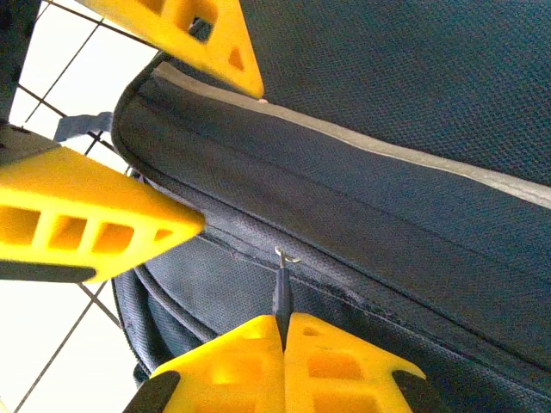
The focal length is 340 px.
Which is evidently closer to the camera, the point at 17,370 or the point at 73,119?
the point at 17,370

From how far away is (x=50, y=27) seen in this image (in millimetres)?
375

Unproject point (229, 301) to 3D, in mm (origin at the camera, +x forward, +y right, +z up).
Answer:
(135, -18, -36)

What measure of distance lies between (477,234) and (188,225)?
10.2 centimetres

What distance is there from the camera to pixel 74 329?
0.820 ft

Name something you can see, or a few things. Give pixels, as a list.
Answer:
- small metal slider (285, 255)

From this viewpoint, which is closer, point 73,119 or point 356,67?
point 356,67

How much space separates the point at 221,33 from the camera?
0.089m

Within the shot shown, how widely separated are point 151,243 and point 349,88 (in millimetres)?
110

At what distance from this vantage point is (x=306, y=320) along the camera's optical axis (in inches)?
3.33

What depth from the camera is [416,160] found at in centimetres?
13.7

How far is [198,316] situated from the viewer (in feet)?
0.453

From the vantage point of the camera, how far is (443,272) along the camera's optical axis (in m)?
0.118

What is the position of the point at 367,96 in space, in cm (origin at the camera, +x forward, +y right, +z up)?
(15.1, 4.1, 5.1)

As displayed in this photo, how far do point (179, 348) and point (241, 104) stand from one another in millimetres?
111

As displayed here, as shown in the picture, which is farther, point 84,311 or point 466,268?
point 84,311

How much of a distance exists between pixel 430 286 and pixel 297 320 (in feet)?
0.184

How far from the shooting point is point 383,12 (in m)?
0.163
